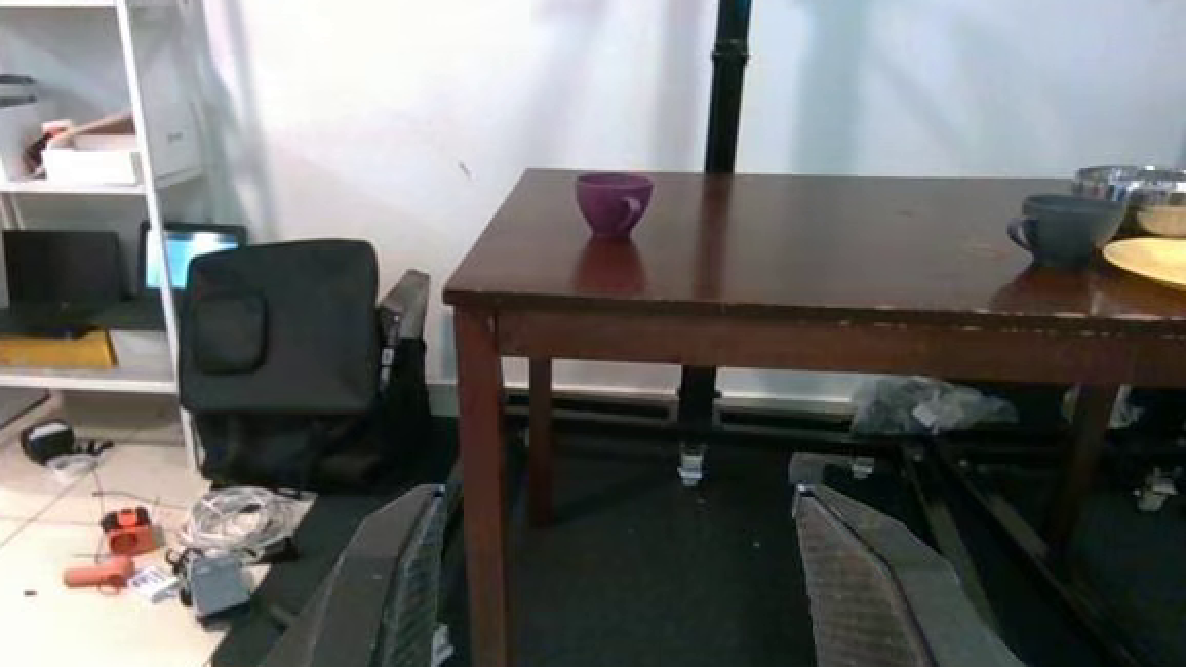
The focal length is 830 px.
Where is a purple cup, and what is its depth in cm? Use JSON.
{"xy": [612, 202], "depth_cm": 87.3}
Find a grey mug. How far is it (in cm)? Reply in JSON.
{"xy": [1057, 230], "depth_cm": 78.7}
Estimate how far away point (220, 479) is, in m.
1.59
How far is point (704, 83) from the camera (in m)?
1.52
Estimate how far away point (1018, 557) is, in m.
1.24
